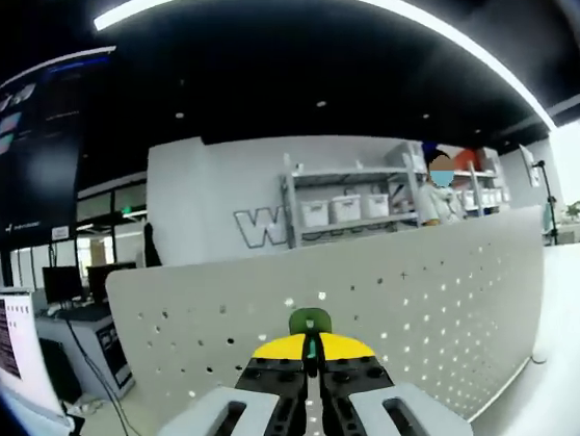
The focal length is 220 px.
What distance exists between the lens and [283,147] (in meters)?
2.84

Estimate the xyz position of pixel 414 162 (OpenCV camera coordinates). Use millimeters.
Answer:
(1599, -746, 2489)

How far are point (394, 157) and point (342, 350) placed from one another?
10.300 ft

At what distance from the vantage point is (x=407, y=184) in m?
2.80

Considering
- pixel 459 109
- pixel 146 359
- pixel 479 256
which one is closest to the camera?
pixel 146 359

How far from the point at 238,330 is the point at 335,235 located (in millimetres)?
2416

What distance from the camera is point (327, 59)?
169.8cm

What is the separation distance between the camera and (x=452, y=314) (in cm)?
17.3

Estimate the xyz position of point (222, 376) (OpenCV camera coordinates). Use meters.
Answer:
(-0.059, 0.128, 0.142)

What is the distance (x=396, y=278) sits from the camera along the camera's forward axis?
171 millimetres

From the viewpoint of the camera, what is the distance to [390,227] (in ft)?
8.49

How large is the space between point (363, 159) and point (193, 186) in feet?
7.58

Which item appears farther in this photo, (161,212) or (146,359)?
(161,212)

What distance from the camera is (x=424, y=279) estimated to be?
0.571ft

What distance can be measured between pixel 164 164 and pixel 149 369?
9.451 ft

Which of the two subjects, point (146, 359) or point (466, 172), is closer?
point (146, 359)

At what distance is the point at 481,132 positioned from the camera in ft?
9.05
